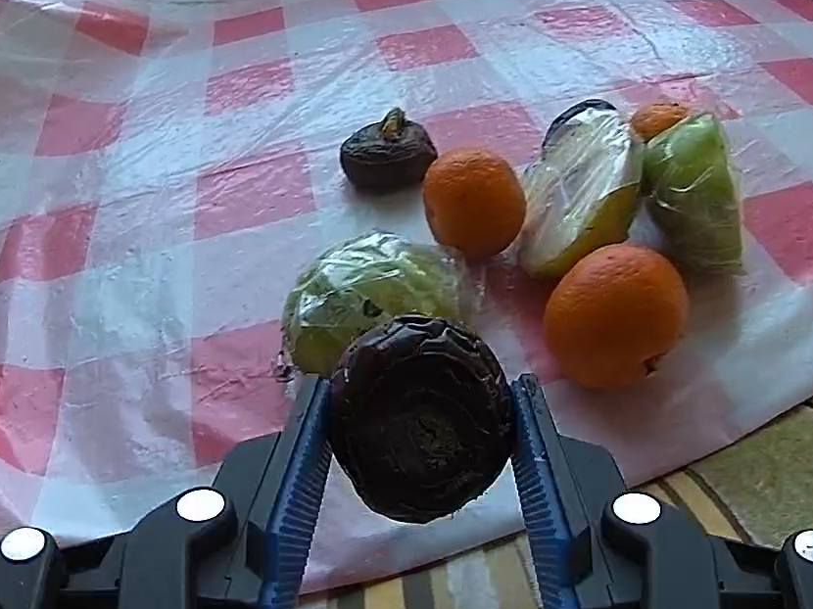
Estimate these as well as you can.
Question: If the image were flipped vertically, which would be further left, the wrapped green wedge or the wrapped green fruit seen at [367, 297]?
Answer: the wrapped green fruit

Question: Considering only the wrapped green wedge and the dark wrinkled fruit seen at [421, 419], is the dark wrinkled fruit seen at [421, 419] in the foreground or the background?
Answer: the foreground

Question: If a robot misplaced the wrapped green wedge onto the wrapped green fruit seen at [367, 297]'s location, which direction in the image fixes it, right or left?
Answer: right

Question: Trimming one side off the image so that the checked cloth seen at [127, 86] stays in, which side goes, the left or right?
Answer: right

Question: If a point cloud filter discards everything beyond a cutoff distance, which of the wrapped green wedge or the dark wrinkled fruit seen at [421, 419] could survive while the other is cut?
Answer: the dark wrinkled fruit

